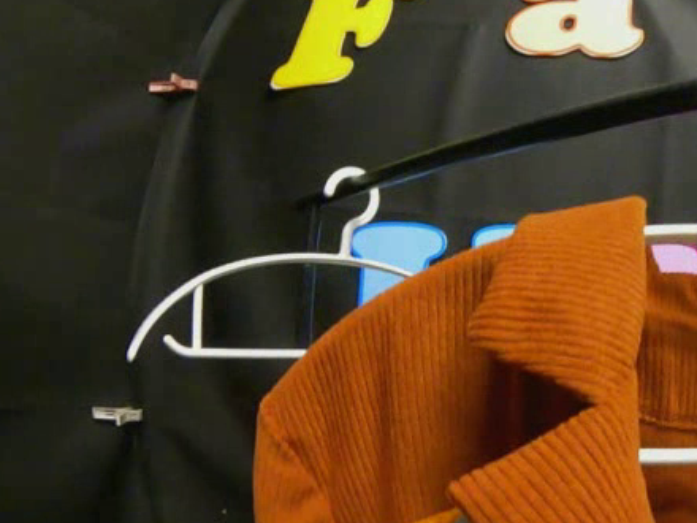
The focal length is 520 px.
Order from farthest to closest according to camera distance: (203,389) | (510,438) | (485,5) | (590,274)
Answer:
(203,389)
(485,5)
(510,438)
(590,274)

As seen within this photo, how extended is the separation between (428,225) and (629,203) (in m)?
0.598

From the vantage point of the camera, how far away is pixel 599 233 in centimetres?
14.7

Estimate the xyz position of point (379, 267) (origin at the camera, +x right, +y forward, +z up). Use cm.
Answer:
(3.0, 49.8, -0.6)

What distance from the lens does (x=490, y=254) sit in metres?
0.172

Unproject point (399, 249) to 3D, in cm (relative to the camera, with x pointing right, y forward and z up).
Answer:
(7.7, 75.4, 1.9)

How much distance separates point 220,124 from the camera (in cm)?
105.5

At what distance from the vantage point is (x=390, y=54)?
0.869 metres

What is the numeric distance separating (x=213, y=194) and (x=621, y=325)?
983mm

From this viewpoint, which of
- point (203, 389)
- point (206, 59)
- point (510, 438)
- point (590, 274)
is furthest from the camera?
point (206, 59)

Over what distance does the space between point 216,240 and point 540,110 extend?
652mm

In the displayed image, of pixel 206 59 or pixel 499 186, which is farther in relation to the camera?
pixel 206 59

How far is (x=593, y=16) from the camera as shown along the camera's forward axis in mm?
698

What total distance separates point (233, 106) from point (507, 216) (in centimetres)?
67.6

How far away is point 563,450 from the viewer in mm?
104

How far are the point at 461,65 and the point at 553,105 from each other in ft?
0.615

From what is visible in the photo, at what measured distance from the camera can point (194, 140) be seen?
109.4cm

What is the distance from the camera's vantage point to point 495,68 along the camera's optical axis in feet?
2.496

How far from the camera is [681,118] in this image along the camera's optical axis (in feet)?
1.963

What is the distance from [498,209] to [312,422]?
58.7cm

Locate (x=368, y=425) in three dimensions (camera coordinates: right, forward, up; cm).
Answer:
(0.3, 18.1, -6.7)

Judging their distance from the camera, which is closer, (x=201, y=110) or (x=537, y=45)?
(x=537, y=45)

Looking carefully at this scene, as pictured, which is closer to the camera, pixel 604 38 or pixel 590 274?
pixel 590 274
